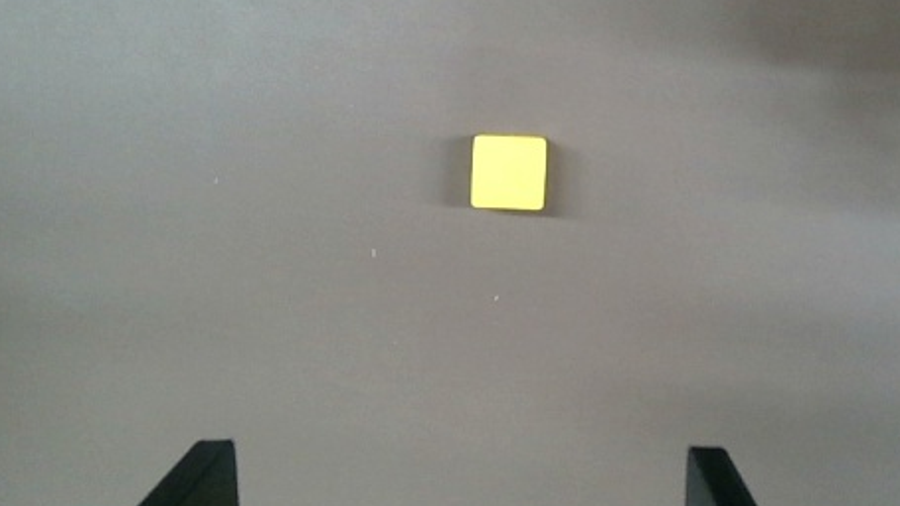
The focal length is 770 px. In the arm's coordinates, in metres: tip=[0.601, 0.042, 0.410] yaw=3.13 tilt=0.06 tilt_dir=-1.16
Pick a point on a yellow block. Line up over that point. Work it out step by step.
Yellow block: at (507, 168)
Spot straight below the gripper: (513, 232)
Offset right in the image ≈ -0.003 m
Offset up in the image ≈ 0.050 m
Image right, in the arm's axes = (cos(yaw), sin(yaw)) = (cos(3.13), sin(3.13)) = (-1.000, 0.012)
Image up, in the arm's axes = (-sin(yaw), cos(yaw)) = (-0.012, -1.000)
Move = offset right * image right + offset up * image up = -0.003 * (-1.000, 0.012) + 0.050 * (-0.012, -1.000) = (0.002, -0.050) m
Target = tip + move = (0.601, 0.042) + (0.002, -0.050) = (0.603, -0.008) m
Distance to move = sqrt(0.002^2 + (-0.050)^2) = 0.050 m
Lined up already (within 0.02 m)? 0.050 >= 0.02, so no
